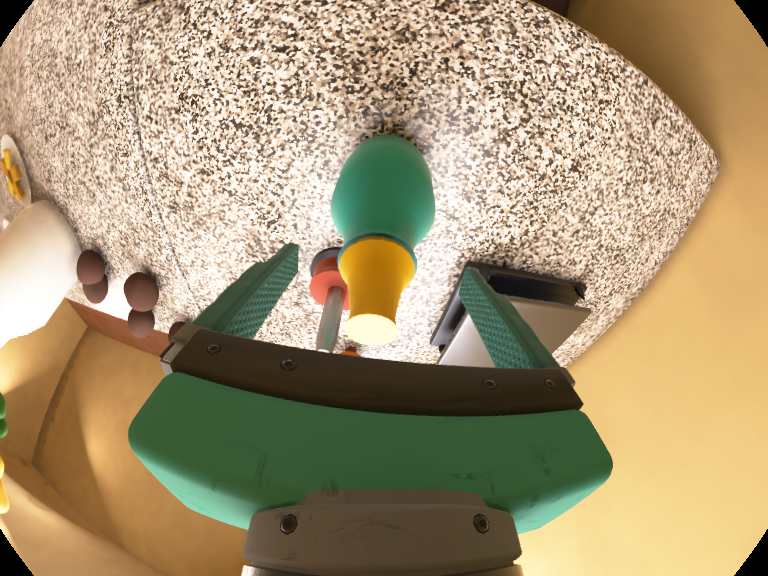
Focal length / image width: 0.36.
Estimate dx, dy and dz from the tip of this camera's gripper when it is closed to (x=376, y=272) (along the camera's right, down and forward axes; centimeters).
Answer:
(-0.3, 0.5, -3.6)

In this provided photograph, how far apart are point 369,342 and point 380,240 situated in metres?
0.067

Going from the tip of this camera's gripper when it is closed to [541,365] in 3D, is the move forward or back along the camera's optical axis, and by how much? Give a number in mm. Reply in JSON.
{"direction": "back", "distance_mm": 106}

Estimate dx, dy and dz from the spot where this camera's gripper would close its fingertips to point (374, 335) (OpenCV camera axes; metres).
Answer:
(-0.004, 0.043, -0.043)

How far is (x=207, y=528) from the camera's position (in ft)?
5.788

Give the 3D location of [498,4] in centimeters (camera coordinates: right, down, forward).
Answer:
(12.7, -31.3, 16.4)

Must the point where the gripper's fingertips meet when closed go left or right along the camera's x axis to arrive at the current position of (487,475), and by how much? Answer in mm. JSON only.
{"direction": "right", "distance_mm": 24}

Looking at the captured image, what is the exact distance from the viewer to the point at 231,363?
65 mm

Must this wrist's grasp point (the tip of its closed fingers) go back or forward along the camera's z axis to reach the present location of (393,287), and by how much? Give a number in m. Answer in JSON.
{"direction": "back", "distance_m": 0.036}

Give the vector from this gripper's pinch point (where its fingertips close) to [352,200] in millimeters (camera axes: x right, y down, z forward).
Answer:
(-24, -59, 11)

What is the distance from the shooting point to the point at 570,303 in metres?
0.472

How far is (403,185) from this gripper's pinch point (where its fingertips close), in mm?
75

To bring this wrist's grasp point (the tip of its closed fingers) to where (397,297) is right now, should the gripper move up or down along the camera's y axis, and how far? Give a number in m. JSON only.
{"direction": "down", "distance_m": 0.020}

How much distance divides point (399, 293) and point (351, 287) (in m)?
0.031

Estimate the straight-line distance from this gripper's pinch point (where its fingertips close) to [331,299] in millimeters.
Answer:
212

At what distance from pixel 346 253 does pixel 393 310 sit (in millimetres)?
54

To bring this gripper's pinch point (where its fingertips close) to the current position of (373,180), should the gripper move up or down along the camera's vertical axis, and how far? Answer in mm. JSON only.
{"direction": "up", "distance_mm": 76}

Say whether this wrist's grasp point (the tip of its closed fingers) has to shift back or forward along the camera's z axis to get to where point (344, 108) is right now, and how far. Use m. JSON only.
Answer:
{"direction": "forward", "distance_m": 0.068}

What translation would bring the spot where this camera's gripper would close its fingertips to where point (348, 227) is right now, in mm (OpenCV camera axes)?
(-26, -34, 4)

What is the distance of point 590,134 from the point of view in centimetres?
25.7
